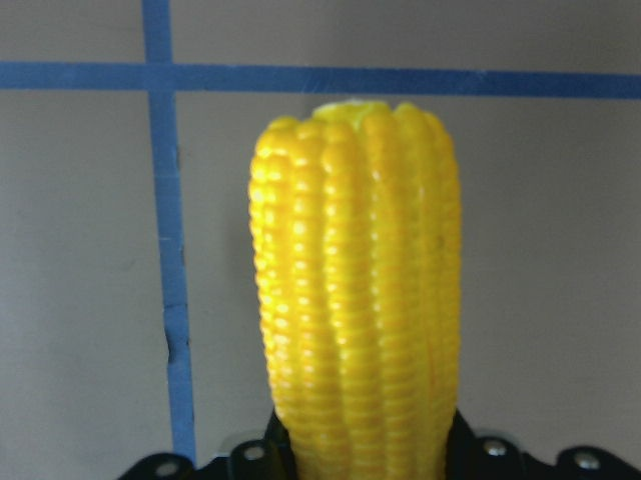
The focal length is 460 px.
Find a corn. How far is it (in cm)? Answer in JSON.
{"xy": [355, 204], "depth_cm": 9.2}
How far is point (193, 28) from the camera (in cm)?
17.0
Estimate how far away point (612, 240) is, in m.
0.20
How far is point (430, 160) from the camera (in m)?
0.10
